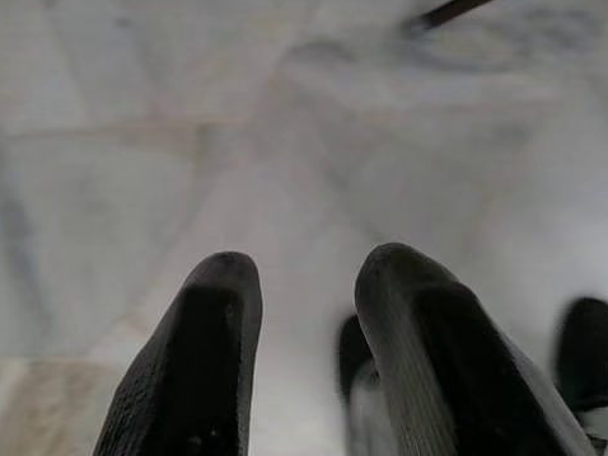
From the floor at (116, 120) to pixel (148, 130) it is 6 cm.
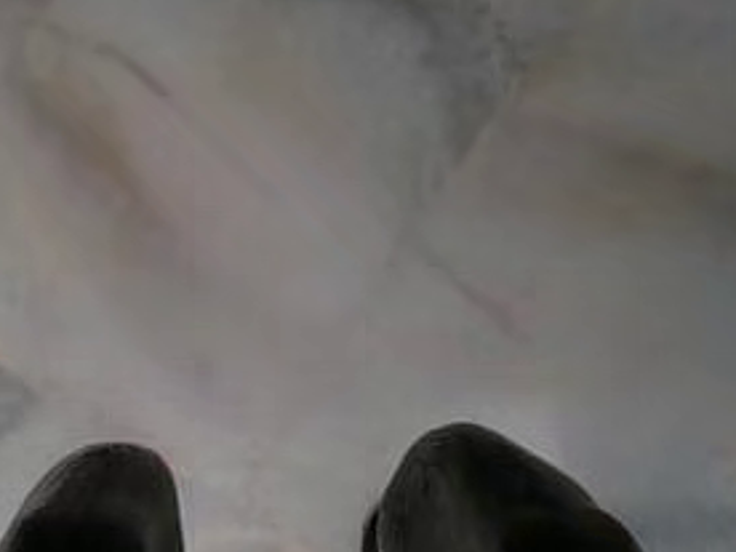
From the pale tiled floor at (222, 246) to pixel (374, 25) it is 17 cm.
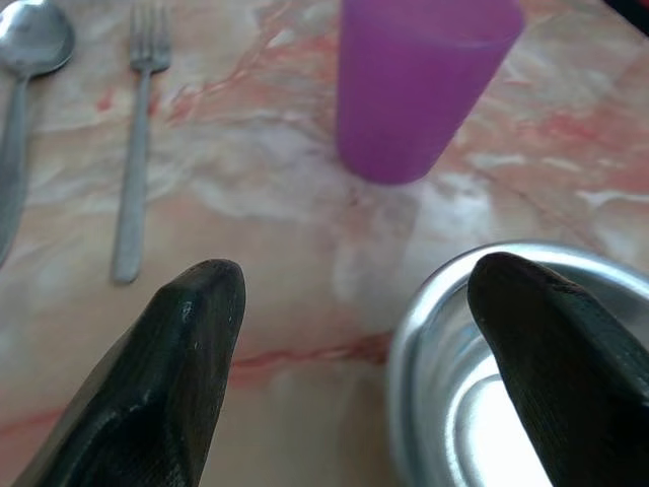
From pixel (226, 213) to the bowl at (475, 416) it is 13 cm.
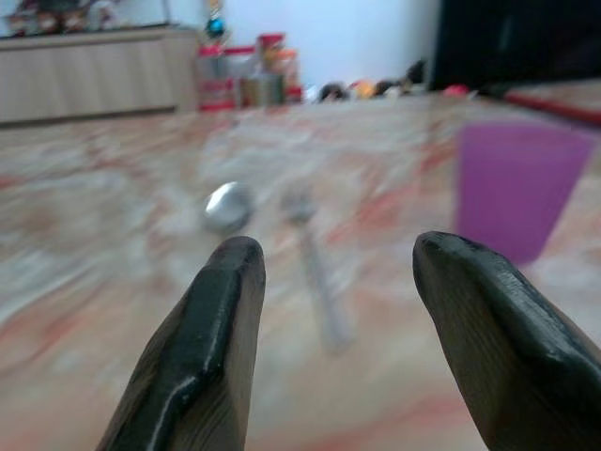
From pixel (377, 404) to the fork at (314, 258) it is 11 cm.
